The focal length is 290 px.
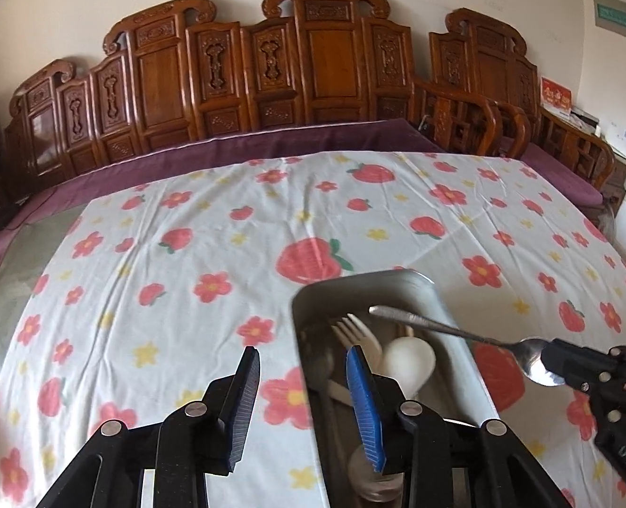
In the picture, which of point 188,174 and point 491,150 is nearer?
point 188,174

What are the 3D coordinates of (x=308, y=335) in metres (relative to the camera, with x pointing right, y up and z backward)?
(-0.004, -0.072, -0.253)

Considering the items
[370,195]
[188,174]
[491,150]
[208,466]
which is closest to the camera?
[208,466]

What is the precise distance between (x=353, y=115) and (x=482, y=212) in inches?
33.80

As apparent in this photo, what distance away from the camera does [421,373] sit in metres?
0.191

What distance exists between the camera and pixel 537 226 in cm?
38.6

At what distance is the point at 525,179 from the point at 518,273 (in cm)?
37.7

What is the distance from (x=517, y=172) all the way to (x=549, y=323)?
463 mm

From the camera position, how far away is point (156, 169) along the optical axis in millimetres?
867

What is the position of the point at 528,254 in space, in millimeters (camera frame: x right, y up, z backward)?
(309, 7, -334)

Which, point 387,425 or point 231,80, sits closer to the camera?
point 387,425

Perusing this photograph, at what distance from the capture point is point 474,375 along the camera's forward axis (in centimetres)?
16.7

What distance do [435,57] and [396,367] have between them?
1.342m

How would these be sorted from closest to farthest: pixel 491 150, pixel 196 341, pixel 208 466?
pixel 208 466 < pixel 196 341 < pixel 491 150

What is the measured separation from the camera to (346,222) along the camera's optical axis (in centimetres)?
38.5

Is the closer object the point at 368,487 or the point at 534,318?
the point at 368,487

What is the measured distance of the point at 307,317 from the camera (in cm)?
24.6

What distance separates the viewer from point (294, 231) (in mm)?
373

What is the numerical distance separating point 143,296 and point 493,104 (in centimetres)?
89.3

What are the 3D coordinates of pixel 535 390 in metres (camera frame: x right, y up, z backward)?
(0.214, -0.122, -0.193)

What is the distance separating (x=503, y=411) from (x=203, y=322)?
29.7 centimetres

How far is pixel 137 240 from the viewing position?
0.379m

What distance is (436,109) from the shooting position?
0.895 metres
